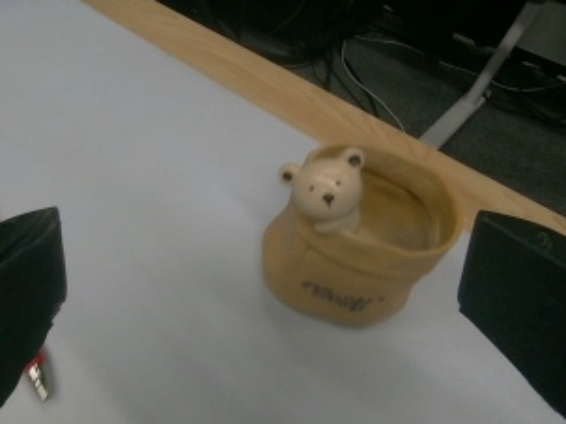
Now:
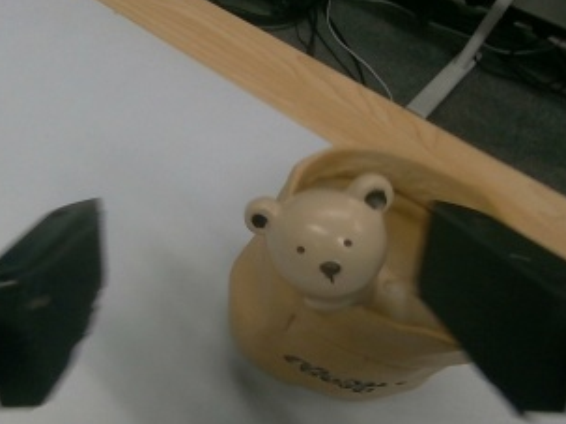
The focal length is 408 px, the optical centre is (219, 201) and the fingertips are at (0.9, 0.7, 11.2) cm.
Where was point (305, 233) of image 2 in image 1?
[314, 179]
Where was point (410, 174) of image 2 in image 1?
[387, 162]
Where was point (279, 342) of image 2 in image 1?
[298, 271]
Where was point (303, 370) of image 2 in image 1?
[315, 294]
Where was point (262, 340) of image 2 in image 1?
[287, 274]
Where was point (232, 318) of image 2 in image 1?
[265, 269]
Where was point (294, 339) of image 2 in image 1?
[308, 265]
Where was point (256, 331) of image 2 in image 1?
[283, 268]
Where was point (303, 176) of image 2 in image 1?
[315, 157]
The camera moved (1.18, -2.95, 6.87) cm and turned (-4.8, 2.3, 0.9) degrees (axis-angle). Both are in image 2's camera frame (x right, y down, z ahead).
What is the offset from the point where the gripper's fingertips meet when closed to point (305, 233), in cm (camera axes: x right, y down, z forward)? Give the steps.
Same point in image 1: (314, 179)
Lens distortion: small
Without the rotation = (314, 179) rotated by (4.8, -2.3, -0.9) degrees = (297, 143)
Shift in y = 143 - 233 = -90 px
Pixels from centre = 143 - 201 = -58 px
Depth = (focal length * move down - pixels from centre * move ahead) / shift = (408 * (-2.95) - (-58) * 6.87) / (-90) = (-1203.6 - (-398.46)) / (-90) = -805.14 / (-90) = 8.9 cm
Right of the camera = (x - centre x) * depth / focal length = (305 - 219) * 8.9 / 408 = 1.9 cm
Down from the camera = (y - centre y) * depth / focal length = (233 - 201) * 8.9 / 408 = 0.7 cm
From the fingertips = (right, down, depth) - fingertips = (1.9, 0.7, 8.9) - (0.9, 0.7, 11.2) = (1.0, 0.0, -2.3) cm
Between the fingers? yes
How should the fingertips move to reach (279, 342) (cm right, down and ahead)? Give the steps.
Same point in image 1: (298, 271)
Lens distortion: small
Without the rotation = (298, 271) rotated by (4.8, -2.3, -0.9) degrees = (281, 235)
Shift in y = 235 - 342 = -107 px
Pixels from centre = 235 - 201 = 34 px
Depth = (focal length * move down - pixels from centre * move ahead) / shift = (408 * (-2.95) - 34 * 6.87) / (-107) = (-1203.6 - 233.58) / (-107) = -1437.18 / (-107) = 13.4 cm
Right of the camera = (x - centre x) * depth / focal length = (279 - 219) * 13.4 / 408 = 2.0 cm
Down from the camera = (y - centre y) * depth / focal length = (342 - 201) * 13.4 / 408 = 4.6 cm
From the fingertips = (right, down, depth) - fingertips = (2.0, 4.6, 13.4) - (0.9, 0.7, 11.2) = (1.1, 3.9, 2.2) cm
Between the fingers? no
